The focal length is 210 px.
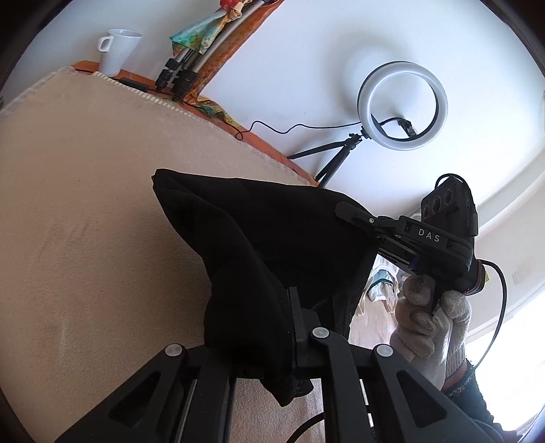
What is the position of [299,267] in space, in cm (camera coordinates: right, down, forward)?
(2.2, 2.9, 18.9)

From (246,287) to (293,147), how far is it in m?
0.535

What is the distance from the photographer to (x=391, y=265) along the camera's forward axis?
529 millimetres

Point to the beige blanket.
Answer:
(85,222)

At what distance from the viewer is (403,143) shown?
446 millimetres

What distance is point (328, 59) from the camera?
33.3 centimetres

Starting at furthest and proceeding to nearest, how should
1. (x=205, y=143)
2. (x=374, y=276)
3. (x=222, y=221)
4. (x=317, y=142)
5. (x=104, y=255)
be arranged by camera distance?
(x=317, y=142) > (x=374, y=276) > (x=205, y=143) > (x=104, y=255) > (x=222, y=221)

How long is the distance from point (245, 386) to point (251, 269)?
0.157m

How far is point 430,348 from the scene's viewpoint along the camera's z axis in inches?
5.75

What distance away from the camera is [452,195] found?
0.523ft

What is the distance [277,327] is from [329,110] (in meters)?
0.531

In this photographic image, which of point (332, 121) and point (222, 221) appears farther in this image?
point (332, 121)

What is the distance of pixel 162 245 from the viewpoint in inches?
7.23

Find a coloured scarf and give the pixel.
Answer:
[201,37]

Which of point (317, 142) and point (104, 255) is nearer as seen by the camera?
point (104, 255)

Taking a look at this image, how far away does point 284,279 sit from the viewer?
0.588ft

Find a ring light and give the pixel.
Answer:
[402, 106]

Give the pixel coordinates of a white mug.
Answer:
[118, 51]

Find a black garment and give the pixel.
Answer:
(259,245)

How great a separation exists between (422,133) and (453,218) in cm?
42.3

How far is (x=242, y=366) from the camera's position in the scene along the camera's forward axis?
0.218ft

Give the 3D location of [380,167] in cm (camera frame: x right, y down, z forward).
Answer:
(35.7, -23.0, 62.2)
